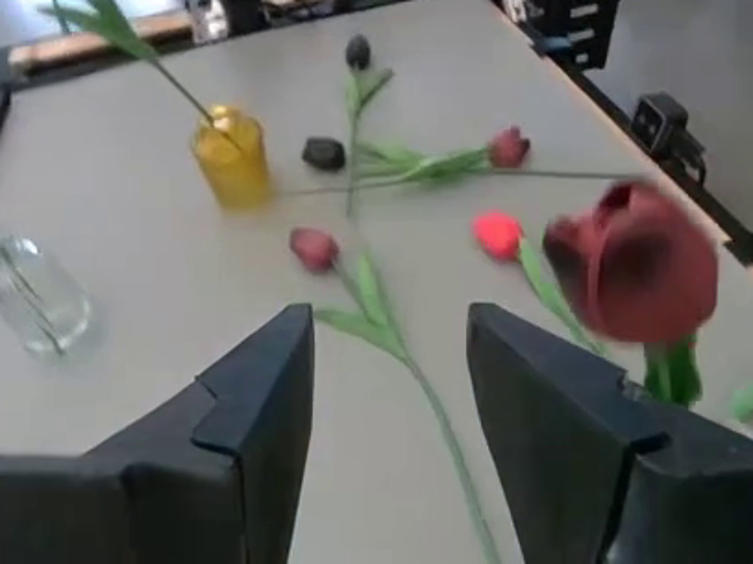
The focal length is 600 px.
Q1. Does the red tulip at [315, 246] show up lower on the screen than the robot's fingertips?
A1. No.

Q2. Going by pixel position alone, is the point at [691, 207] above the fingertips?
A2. Yes.

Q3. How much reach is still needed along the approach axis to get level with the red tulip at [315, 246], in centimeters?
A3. Approx. 40.6 centimeters.

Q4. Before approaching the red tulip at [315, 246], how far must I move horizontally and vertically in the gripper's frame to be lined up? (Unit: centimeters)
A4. Left by 3.2 centimeters; down by 13.6 centimeters.

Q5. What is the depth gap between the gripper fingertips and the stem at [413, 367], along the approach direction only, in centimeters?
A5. Approx. 30.7 centimeters.

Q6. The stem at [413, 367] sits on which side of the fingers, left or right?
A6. Right.

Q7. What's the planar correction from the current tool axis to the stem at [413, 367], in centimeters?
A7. Right by 4.7 centimeters; down by 19.8 centimeters.

